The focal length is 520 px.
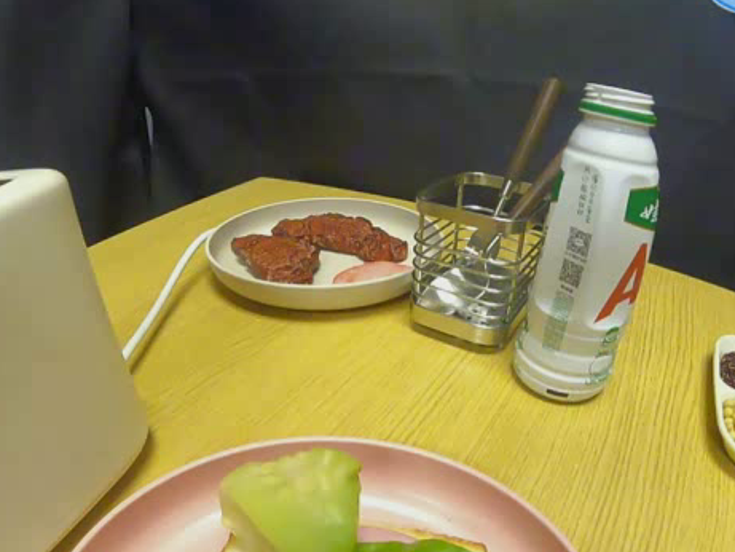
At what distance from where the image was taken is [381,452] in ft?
0.72

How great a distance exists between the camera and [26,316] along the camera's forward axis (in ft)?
0.55

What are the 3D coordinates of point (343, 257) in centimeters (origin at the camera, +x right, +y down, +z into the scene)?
(-2.1, -2.0, 47.9)

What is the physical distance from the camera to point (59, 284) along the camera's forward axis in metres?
0.18

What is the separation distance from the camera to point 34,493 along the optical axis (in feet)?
0.56

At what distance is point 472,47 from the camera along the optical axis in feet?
1.90

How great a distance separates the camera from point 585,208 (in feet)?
0.82

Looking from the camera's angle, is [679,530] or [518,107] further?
[518,107]

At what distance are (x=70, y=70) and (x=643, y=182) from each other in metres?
0.87

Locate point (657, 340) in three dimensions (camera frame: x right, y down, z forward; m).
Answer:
(0.232, 0.046, 0.369)

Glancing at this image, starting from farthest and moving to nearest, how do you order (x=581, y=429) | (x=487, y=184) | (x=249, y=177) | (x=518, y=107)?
(x=249, y=177) → (x=518, y=107) → (x=487, y=184) → (x=581, y=429)

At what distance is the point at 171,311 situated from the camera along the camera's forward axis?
405mm

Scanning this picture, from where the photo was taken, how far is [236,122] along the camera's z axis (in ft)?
2.58

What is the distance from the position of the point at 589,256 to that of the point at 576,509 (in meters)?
0.15

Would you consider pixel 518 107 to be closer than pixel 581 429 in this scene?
No

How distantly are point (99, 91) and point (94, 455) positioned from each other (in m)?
0.82

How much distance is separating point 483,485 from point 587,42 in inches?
22.21

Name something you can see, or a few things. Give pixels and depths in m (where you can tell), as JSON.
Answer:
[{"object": "wooden bench", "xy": [281, 378], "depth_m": 0.327}, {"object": "soft green leafy greens", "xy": [313, 514]}]
